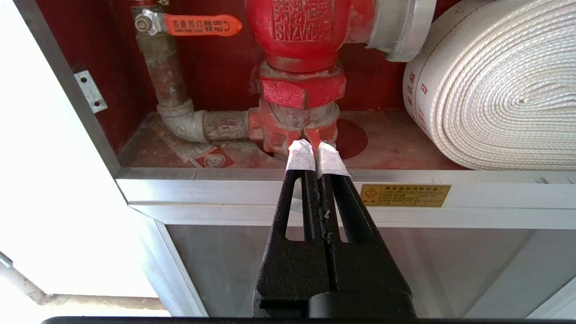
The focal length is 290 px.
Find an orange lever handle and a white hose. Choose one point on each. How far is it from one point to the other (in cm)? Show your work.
Orange lever handle: at (222, 25), depth ~ 25.6 cm
White hose: at (491, 73), depth ~ 26.6 cm
Gap across the image ~ 24.7 cm
Depth gap = 26.6 - 25.6 = 1.0 cm
Total distance = sqrt(gap across the image**2 + depth gap**2) = sqrt(24.7**2 + 1.0**2) = 24.7 cm
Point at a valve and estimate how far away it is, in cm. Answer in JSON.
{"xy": [153, 23], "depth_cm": 27.2}
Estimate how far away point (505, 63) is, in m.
0.259
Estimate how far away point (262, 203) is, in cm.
33.4
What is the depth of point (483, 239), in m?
0.357
